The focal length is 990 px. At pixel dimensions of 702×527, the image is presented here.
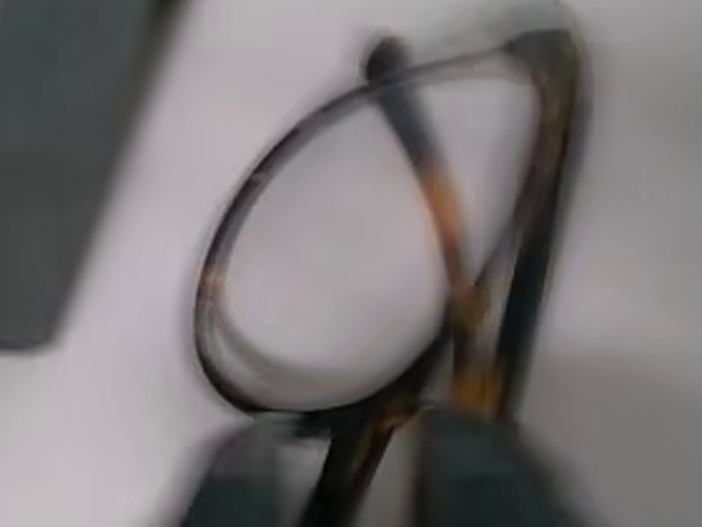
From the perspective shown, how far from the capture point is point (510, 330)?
0.121 metres

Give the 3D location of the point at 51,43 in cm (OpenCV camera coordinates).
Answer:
(-4.1, -3.0, 13.5)

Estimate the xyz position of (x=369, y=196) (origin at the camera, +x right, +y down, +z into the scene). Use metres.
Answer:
(0.002, -0.009, 0.136)

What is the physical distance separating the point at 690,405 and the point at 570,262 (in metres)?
0.022

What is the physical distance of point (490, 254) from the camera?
12.6 centimetres

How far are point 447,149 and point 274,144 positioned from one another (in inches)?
1.01

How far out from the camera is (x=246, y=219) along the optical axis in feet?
0.464

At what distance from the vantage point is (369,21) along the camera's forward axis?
147 mm

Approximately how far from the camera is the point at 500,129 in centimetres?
13.4

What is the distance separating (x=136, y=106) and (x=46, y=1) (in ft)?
0.077

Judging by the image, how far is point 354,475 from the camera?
0.113 metres

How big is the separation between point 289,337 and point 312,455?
19 millimetres

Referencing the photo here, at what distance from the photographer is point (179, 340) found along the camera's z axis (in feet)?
0.451

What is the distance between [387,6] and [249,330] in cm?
5.1

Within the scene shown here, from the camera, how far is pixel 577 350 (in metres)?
0.119

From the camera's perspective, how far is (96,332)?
0.468 feet

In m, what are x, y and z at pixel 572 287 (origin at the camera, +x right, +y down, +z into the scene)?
(0.027, 0.003, 0.123)
